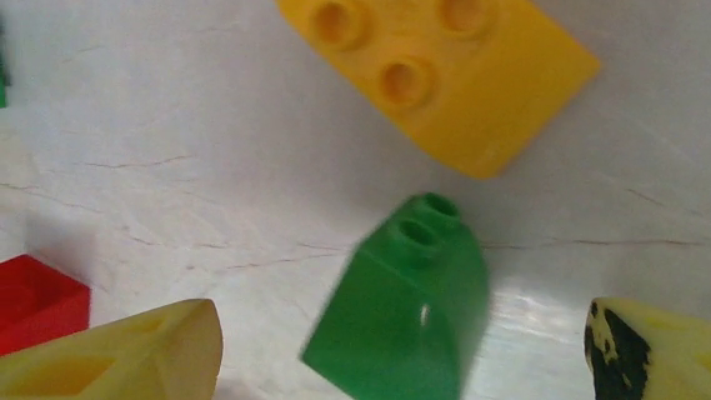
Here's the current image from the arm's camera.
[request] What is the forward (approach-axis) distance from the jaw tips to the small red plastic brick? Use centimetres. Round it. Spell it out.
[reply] Four centimetres.
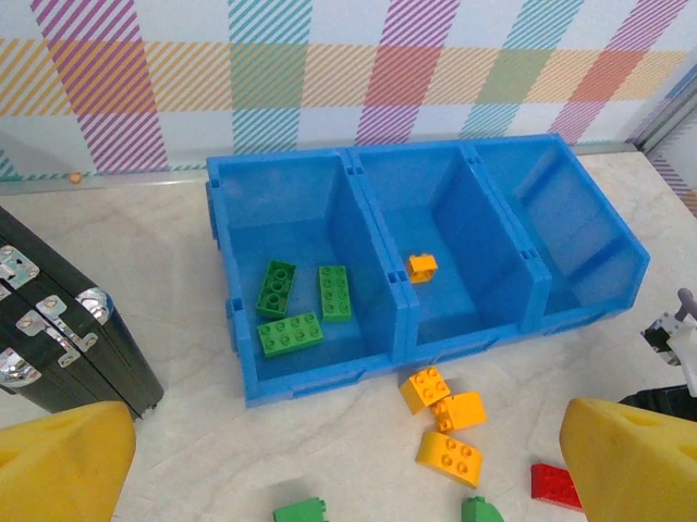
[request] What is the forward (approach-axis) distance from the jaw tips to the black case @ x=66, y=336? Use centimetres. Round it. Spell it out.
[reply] Twelve centimetres.
